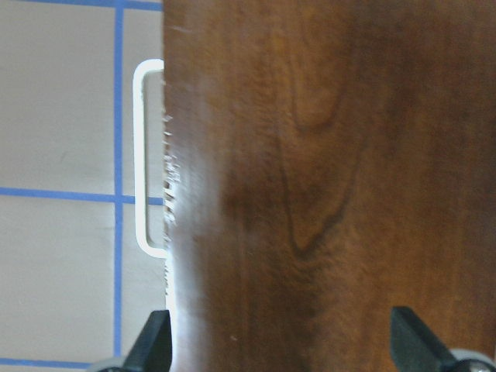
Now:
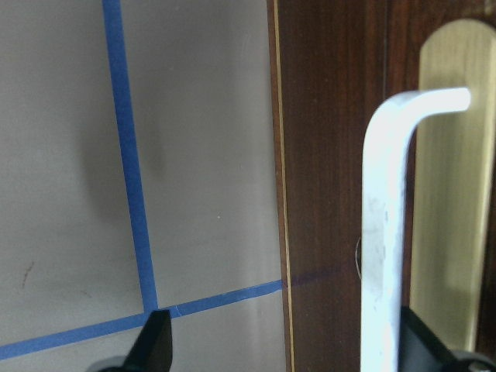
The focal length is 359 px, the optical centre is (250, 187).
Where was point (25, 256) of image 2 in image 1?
[69, 150]
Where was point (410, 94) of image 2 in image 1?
[160, 62]
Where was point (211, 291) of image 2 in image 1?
[160, 197]
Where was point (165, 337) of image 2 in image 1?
on the gripper
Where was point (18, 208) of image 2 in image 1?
[70, 126]
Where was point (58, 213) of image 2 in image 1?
[87, 132]
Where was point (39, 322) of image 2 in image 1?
[69, 187]
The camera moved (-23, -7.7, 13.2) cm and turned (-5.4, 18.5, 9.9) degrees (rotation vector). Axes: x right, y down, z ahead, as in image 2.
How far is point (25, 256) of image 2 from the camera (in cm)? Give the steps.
Same point in image 1: (69, 150)
Lens distortion: small
Without the rotation = (69, 150) rotated by (5.4, -18.5, -9.9) degrees = (-124, 153)
Shift in x = -124 - 25 = -149 px
Pixels from centre = -124 - 250 = -374 px
Depth = (focal length · move right - pixels from centre · move ahead) / shift = (359 · (-23) - (-374) · 13.2) / (-149) = (-8257 - (-4936.8)) / (-149) = -3320.2 / (-149) = 22.3 cm
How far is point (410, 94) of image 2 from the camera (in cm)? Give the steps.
Same point in image 1: (160, 62)
Lens distortion: small
Without the rotation = (160, 62) rotated by (5.4, -18.5, -9.9) degrees = (-16, 30)
Shift in x = -16 - 410 = -426 px
Pixels from centre = -16 - 250 = -266 px
Depth = (focal length · move right - pixels from centre · move ahead) / shift = (359 · (-23) - (-266) · 13.2) / (-426) = (-8257 - (-3511.2)) / (-426) = -4745.8 / (-426) = 11.1 cm
